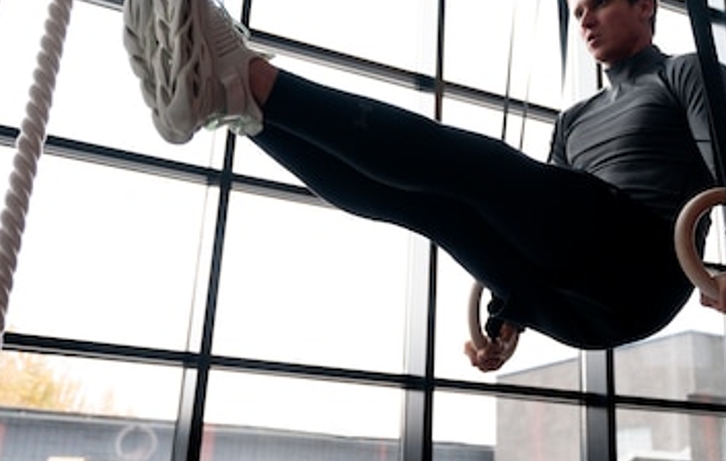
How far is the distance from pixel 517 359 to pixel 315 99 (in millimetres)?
2469

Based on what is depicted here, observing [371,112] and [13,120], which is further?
[13,120]

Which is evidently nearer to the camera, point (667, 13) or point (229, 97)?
point (229, 97)

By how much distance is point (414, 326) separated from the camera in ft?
10.6

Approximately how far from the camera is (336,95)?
48.7 inches

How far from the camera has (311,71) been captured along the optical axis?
3.33 metres

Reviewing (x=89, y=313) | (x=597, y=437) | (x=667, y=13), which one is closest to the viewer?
(x=89, y=313)

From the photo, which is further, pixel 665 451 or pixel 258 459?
pixel 665 451

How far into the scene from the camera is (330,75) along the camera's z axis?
3.36 metres

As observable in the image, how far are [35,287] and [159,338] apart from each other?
1.30 feet

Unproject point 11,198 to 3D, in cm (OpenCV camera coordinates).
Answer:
(-32, -3, 85)

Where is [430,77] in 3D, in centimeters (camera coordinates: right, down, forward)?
(28, -62, 350)

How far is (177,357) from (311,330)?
0.47 meters

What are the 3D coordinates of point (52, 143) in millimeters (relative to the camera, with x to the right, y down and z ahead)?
(-975, -279, 2913)

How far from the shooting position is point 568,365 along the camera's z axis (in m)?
3.53

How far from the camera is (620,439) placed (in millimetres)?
3543

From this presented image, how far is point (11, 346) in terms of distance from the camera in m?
2.72

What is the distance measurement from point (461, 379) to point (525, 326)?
1.65 metres

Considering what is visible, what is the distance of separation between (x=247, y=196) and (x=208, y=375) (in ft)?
2.10

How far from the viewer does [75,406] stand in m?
2.76

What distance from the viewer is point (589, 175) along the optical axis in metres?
1.45

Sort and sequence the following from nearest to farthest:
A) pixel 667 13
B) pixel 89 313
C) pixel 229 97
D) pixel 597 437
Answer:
pixel 229 97 → pixel 89 313 → pixel 597 437 → pixel 667 13

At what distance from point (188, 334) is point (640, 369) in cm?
193
